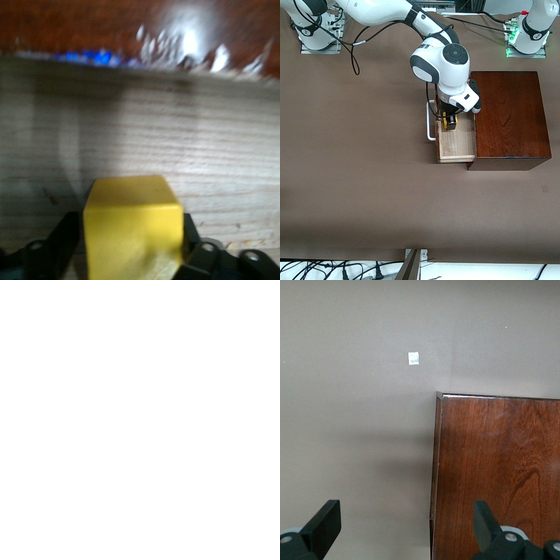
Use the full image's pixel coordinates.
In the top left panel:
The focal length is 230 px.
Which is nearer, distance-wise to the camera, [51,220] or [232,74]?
[232,74]

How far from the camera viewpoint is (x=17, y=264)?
106mm

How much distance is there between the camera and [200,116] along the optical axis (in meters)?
0.156

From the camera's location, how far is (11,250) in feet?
0.509

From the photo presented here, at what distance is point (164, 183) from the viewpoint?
143mm

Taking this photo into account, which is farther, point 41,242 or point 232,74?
point 41,242

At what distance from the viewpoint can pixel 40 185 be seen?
0.496ft

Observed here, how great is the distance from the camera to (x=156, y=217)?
0.117 meters

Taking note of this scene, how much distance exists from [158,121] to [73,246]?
9.9cm

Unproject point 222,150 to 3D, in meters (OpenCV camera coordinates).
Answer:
(0.060, 0.007, 0.161)

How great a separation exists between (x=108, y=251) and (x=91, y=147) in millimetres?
65

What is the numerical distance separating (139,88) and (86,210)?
82 mm

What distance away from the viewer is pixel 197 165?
16.1cm

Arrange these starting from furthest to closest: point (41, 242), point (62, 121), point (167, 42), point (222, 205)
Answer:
point (222, 205), point (62, 121), point (41, 242), point (167, 42)

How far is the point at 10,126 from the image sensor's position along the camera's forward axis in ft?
0.472

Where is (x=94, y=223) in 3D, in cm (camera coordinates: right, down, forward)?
(-2.3, 4.2, 11.5)
